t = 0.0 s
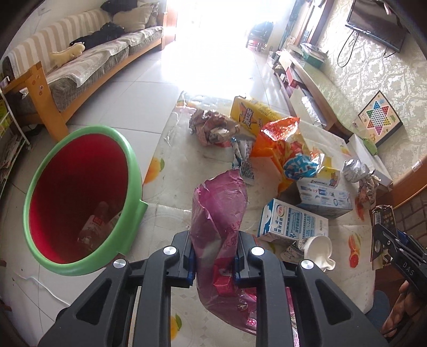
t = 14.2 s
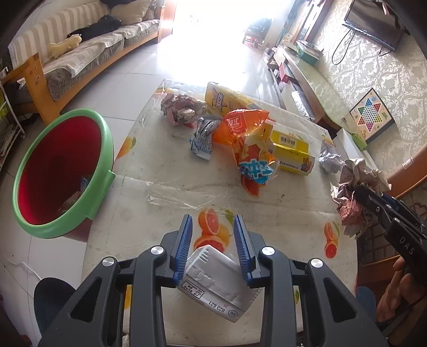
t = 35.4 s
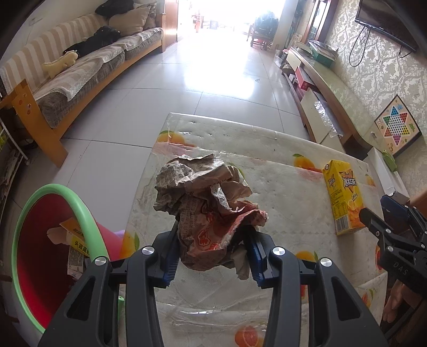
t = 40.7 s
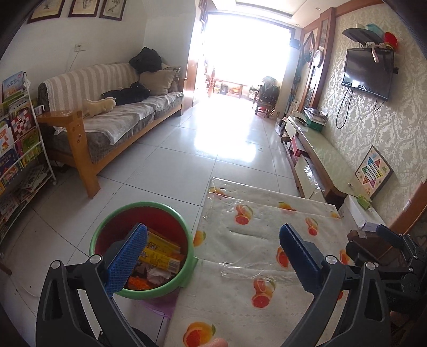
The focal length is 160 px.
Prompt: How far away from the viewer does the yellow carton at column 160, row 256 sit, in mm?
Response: 339 millimeters

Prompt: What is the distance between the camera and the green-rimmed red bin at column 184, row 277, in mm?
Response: 280 millimeters

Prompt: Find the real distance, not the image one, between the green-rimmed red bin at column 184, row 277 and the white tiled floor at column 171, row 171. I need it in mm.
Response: 1075 millimeters

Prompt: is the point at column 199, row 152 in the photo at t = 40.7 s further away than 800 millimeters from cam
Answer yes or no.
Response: yes

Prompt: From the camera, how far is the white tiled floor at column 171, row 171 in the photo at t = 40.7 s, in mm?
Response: 1283 millimeters

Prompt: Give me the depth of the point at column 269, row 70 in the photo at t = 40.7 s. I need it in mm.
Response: 3117 millimeters

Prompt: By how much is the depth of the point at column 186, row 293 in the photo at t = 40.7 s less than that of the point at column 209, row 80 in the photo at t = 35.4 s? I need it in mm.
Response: 952 millimeters

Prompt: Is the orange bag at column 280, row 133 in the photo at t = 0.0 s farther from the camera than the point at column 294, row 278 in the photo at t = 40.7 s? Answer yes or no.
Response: no

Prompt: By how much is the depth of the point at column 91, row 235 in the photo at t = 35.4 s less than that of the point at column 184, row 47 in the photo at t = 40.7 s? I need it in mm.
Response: 1651 millimeters

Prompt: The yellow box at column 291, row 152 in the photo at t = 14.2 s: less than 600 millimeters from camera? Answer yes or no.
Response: yes

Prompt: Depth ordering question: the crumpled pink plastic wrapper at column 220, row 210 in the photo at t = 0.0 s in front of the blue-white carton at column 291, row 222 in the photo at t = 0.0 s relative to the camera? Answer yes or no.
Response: yes

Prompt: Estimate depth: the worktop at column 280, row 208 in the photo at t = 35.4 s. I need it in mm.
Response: 222 millimeters

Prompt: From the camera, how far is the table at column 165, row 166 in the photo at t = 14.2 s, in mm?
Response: 253 millimeters

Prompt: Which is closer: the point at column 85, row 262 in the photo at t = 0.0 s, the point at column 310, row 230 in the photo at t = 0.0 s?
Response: the point at column 85, row 262 in the photo at t = 0.0 s

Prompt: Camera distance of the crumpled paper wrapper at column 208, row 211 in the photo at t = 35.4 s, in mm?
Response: 99 millimeters

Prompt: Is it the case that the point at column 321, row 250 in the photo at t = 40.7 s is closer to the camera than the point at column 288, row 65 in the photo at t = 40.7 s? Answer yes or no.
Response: yes

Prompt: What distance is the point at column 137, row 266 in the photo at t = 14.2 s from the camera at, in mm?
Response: 62 millimeters

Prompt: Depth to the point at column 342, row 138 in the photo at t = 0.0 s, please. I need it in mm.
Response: 666 millimeters

